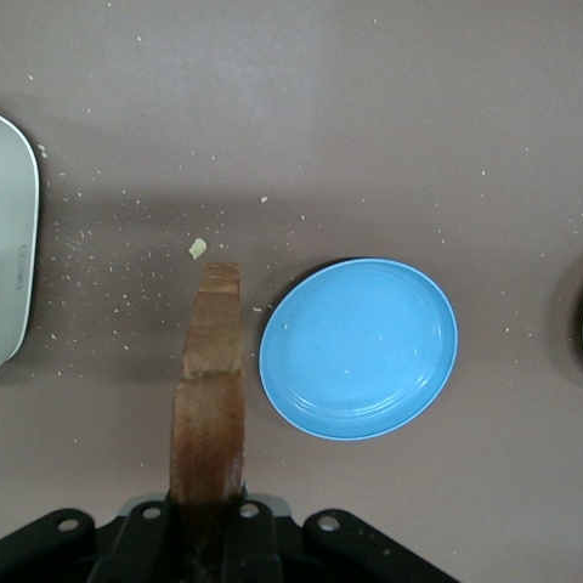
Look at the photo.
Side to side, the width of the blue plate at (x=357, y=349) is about 19.7 cm.
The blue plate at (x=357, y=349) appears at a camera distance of 47.8 cm.
